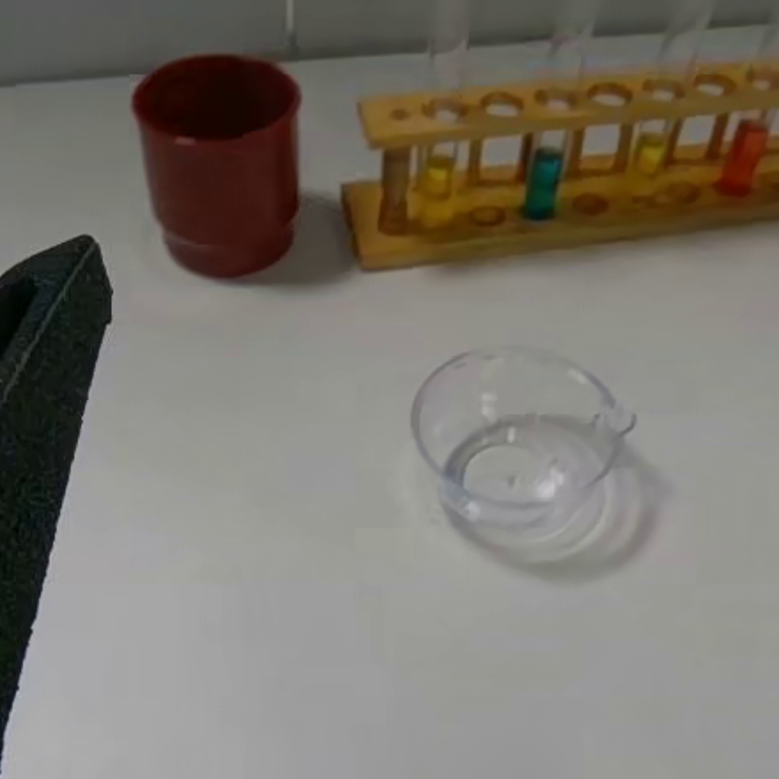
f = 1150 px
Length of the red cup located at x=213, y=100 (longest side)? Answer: 4.5 inches
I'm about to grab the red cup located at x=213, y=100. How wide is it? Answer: 2.8 inches
